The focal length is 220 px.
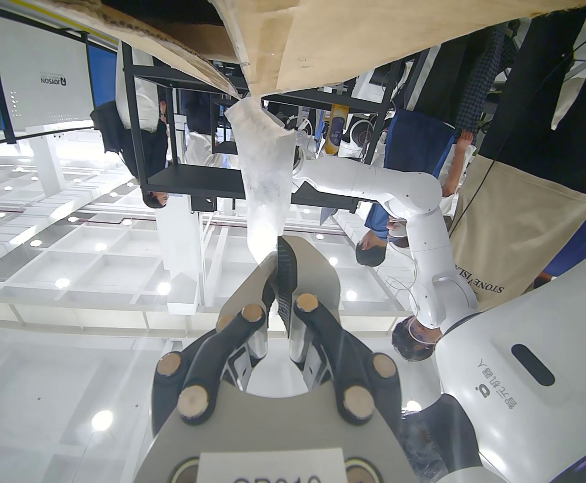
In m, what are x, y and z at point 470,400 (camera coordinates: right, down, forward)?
(0.311, 0.272, 0.345)

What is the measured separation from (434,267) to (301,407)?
0.584 metres

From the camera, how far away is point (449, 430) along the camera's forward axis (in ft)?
1.213

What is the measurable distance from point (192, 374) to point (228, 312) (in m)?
0.028

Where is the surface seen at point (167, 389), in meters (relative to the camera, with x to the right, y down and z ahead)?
(-0.034, 0.043, 0.061)

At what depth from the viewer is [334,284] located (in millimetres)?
96

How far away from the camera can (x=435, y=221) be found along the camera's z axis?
505mm

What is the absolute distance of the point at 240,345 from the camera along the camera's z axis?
72 mm

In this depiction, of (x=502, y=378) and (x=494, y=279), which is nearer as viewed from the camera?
(x=502, y=378)

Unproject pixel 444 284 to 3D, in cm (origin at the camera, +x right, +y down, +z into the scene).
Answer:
(37.5, 10.8, 51.0)

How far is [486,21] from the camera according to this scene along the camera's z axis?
7.8 centimetres

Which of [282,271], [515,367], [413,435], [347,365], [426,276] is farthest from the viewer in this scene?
[426,276]

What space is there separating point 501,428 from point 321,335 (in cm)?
45.1

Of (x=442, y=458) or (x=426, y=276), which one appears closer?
(x=442, y=458)

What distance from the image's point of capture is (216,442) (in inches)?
1.94

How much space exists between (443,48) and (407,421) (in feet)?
4.132

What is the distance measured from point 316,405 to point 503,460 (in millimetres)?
483

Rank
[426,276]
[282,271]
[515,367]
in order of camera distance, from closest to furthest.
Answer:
[282,271] < [515,367] < [426,276]

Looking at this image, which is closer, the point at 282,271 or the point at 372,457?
the point at 372,457

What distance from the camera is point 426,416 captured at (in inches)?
16.91

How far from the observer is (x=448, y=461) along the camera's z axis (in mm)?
351

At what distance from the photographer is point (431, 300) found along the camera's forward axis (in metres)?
0.512
